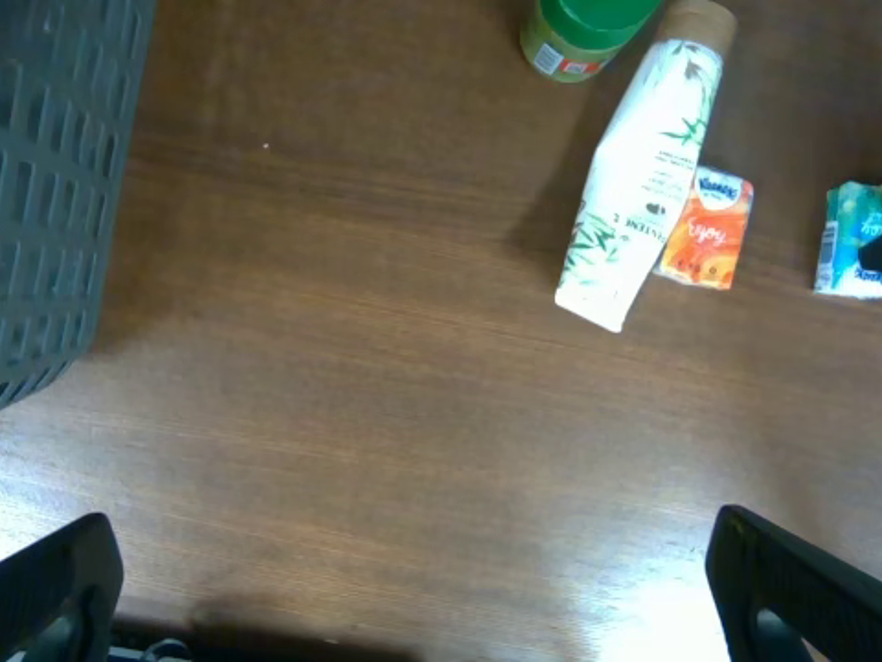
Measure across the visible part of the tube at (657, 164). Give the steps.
True span: about 6.4 cm
Edges: (601, 143), (694, 178)
Span in the image = sqrt((694 - 601)^2 + (178 - 143)^2) = 99 px
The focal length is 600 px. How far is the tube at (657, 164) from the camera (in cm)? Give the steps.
Distance from the camera = focal length * true span / span in the image = 600 * 6.4 / 99 = 38.8 cm
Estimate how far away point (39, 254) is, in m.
0.310
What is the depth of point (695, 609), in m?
0.439
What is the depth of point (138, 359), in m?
0.413
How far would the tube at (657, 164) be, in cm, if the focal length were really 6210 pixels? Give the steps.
Distance from the camera = focal length * true span / span in the image = 6210 * 6.4 / 99 = 401.5 cm
